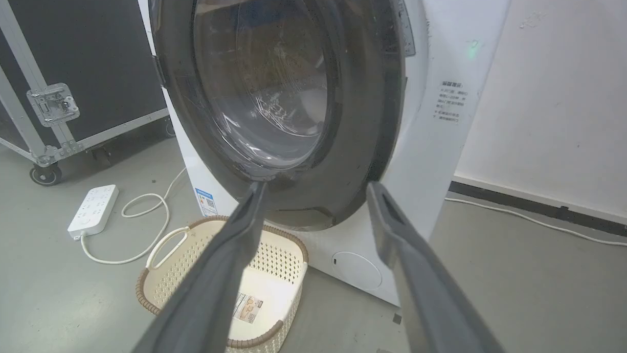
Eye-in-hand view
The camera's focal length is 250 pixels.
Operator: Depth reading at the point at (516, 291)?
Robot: Somewhere near 595 mm.
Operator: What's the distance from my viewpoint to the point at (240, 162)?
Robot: Roughly 477 mm.
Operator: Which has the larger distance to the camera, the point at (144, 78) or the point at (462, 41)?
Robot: The farther one is the point at (144, 78).
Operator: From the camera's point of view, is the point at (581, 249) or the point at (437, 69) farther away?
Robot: The point at (581, 249) is more distant.
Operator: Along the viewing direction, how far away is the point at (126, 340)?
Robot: Depth: 509 mm.
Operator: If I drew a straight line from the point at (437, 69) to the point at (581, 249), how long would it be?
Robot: Just about 811 mm.
